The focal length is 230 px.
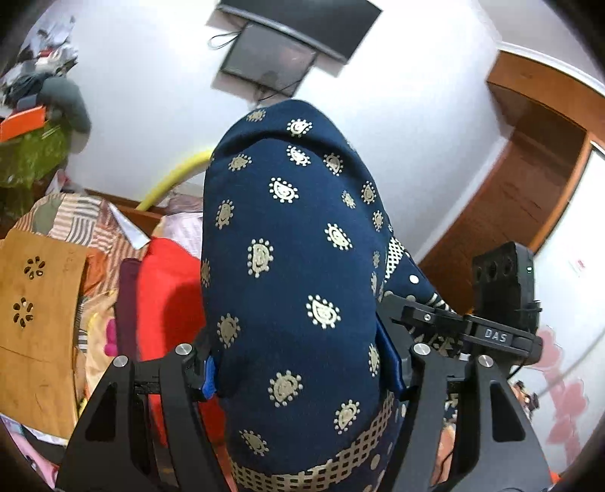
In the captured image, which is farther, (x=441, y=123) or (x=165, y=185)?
(x=441, y=123)

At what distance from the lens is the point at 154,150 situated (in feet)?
3.395

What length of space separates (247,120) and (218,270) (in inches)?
3.47

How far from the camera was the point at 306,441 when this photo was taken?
0.062 metres

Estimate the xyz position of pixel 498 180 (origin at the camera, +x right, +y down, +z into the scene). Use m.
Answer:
(1.811, -0.593, 1.541)

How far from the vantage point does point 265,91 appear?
1.009 metres

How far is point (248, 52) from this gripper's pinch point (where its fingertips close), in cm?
116.7

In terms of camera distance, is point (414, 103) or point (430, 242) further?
point (430, 242)

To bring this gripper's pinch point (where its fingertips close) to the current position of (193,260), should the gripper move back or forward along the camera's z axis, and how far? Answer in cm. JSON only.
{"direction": "forward", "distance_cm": 18.3}

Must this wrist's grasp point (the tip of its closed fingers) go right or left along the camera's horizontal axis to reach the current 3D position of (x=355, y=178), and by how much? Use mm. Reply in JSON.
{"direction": "right", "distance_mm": 28}

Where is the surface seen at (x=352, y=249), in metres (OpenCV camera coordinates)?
(0.020, 0.002, 0.094)

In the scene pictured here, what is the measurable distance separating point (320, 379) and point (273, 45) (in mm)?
1226

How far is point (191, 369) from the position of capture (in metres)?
0.074

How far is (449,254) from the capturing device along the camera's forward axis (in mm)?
1927

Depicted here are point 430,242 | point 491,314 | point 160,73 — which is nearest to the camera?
point 491,314

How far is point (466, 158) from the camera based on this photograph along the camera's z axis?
1608mm

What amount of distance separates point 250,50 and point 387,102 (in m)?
0.858

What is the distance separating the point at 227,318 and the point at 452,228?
2.396m

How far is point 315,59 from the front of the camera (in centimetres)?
92.8

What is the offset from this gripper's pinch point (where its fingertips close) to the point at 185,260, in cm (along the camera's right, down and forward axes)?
(-17.1, -1.2, 17.3)

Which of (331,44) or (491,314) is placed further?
(331,44)

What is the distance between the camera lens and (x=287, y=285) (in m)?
0.079

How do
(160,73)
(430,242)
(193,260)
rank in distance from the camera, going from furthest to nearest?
(430,242)
(160,73)
(193,260)

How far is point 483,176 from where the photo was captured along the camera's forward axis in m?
1.708

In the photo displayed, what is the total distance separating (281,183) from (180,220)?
1.729ft

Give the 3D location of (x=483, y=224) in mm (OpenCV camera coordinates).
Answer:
(1630, -183, 1645)

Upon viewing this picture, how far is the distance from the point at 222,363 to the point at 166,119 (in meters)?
1.323
